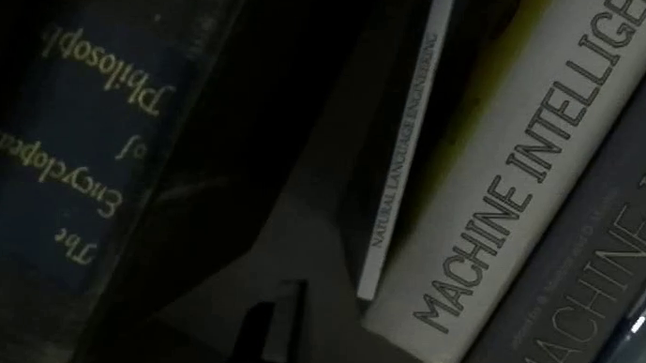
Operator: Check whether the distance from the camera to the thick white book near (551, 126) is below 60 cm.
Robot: Yes
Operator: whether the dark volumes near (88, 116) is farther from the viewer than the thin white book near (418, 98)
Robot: No
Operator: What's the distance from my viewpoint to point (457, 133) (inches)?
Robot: Roughly 9.4 in.
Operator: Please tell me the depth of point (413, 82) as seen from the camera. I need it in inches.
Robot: Maybe 8.1 in.
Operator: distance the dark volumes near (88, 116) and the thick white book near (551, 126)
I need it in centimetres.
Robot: I get 15.1 cm.
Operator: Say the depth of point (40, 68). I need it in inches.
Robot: Point (40, 68) sits about 6.2 in away.
